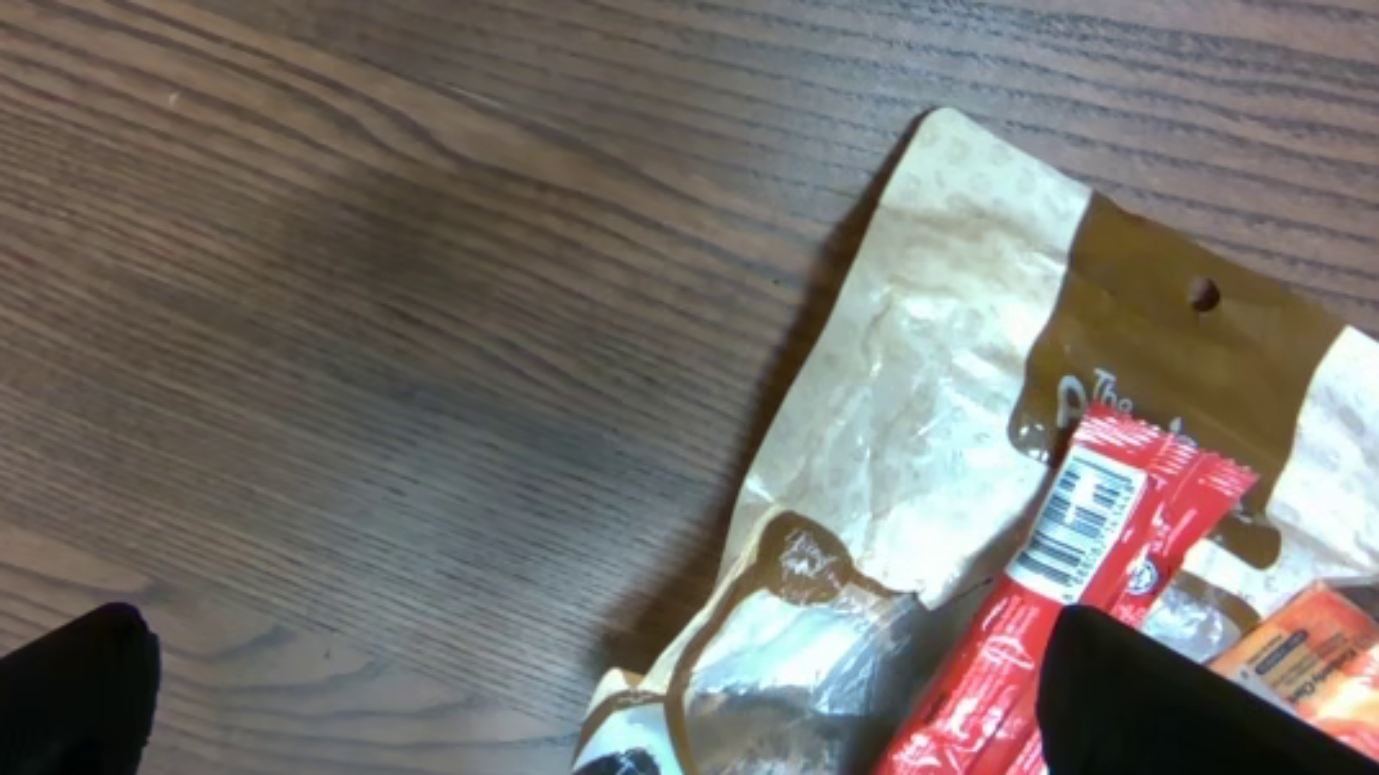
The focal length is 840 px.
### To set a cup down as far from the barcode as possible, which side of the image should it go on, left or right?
Left

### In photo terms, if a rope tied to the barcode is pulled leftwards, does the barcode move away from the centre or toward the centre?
Toward the centre

